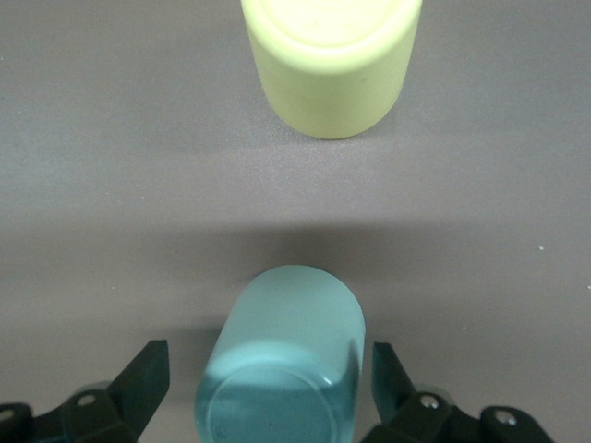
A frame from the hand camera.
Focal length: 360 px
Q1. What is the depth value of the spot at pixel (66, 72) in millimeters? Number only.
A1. 200

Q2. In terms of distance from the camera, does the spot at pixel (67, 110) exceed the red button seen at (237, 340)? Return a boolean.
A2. red button not visible

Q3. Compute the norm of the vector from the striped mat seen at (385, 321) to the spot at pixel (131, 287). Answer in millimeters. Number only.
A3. no striped mat in this image

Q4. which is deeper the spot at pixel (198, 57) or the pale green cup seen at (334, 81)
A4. spot at pixel (198, 57)

